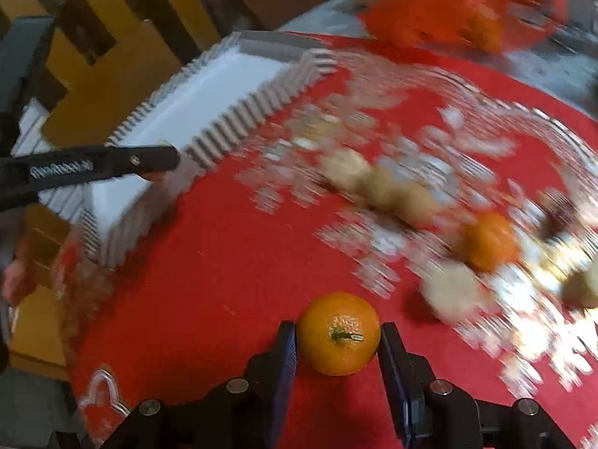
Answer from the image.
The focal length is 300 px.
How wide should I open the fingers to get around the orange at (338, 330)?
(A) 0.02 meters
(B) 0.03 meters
(B) 0.03 meters
